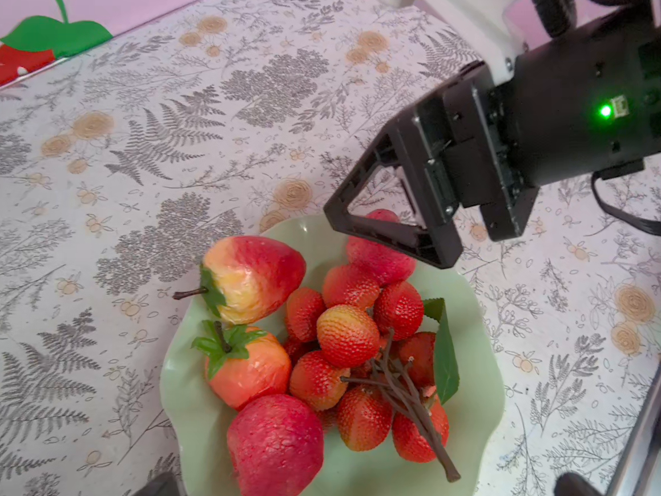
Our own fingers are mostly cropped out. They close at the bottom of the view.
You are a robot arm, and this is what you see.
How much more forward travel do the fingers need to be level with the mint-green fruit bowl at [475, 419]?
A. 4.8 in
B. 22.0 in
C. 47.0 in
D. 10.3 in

A

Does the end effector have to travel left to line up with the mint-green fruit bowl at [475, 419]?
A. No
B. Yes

A

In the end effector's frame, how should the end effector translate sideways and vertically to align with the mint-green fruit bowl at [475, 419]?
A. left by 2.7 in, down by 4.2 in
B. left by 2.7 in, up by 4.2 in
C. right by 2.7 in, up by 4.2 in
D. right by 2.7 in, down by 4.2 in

D

